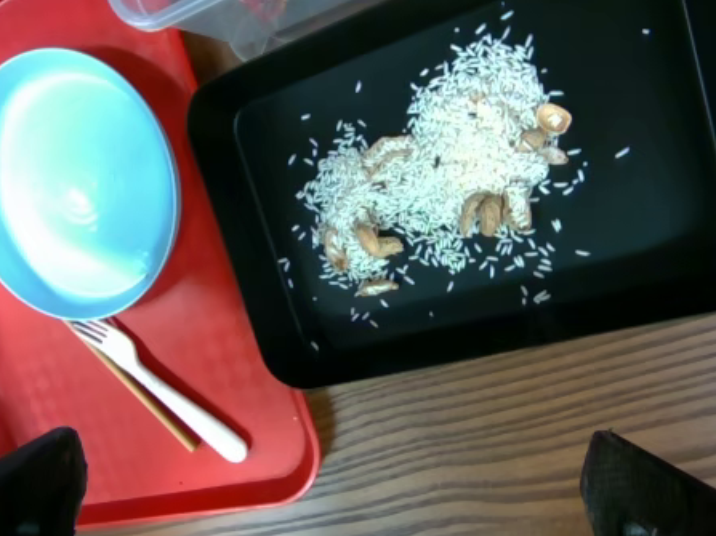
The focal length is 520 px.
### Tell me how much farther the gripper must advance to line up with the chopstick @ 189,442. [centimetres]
21.9cm

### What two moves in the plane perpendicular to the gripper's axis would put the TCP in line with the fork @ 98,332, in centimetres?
17.7cm to the left and 13.5cm down

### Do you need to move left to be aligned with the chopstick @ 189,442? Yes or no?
yes

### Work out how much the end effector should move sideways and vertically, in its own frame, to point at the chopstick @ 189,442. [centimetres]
10.7cm to the left and 20.6cm down

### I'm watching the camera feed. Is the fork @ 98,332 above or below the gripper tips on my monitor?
above

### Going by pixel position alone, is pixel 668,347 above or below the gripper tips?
above

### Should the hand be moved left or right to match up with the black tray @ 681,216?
right

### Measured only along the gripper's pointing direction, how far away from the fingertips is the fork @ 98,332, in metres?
0.257m

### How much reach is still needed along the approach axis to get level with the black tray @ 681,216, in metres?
0.182m

